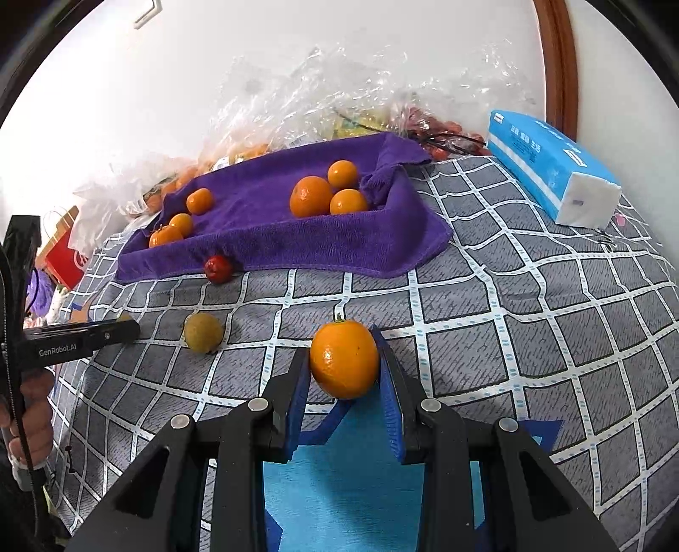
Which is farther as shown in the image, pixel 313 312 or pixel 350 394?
pixel 313 312

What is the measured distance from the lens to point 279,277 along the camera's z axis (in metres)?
0.191

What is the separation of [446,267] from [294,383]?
12.1cm

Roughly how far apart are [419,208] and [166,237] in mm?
252

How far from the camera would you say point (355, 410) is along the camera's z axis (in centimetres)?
11.4

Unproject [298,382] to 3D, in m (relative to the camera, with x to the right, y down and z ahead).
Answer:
(-0.016, 0.033, 0.088)

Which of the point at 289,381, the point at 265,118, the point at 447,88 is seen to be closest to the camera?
the point at 289,381

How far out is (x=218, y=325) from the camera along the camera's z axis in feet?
0.526

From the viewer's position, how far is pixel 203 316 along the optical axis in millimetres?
156

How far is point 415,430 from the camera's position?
0.067 meters

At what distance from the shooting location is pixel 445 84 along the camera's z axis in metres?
0.297

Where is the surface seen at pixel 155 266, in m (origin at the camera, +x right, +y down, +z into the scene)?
(-0.199, -0.024, 0.223)

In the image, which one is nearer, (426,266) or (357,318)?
(357,318)

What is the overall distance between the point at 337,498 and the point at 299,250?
0.156 m

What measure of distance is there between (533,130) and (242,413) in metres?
0.310

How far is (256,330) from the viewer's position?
0.164 meters

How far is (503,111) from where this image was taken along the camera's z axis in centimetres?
20.7

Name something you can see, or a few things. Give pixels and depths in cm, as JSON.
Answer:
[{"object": "glossy orange", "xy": [344, 359], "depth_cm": 10.3}]
